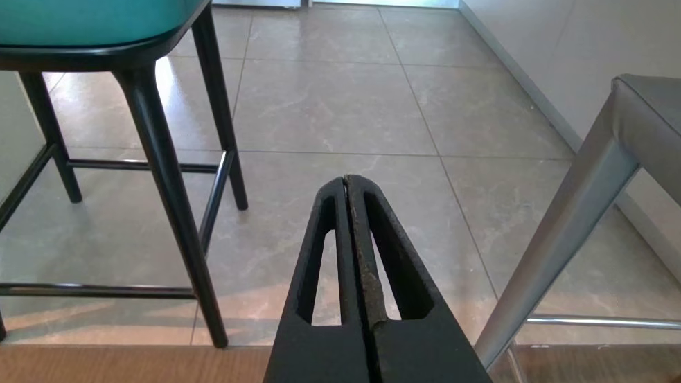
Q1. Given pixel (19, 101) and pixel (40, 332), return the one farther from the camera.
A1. pixel (19, 101)

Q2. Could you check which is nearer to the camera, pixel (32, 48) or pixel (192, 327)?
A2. pixel (32, 48)

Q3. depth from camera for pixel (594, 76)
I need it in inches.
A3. about 47.8 in

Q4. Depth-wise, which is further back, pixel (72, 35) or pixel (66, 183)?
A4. pixel (66, 183)

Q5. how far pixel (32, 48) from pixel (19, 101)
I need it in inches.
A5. about 32.8 in

